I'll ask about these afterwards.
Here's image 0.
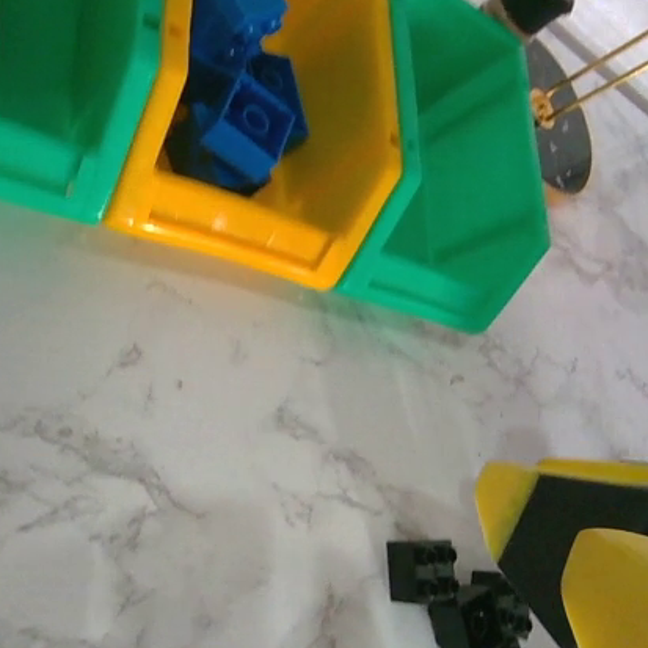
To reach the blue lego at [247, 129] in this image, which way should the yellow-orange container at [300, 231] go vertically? up
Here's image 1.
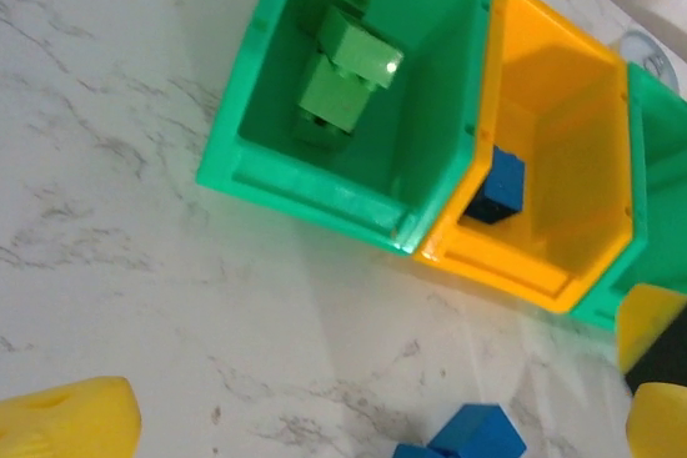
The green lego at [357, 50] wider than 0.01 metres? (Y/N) Y
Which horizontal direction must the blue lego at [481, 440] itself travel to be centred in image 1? left
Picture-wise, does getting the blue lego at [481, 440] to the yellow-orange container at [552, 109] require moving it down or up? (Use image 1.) up
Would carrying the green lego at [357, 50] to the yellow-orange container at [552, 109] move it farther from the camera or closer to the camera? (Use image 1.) farther
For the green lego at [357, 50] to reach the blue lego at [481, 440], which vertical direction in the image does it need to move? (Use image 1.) down
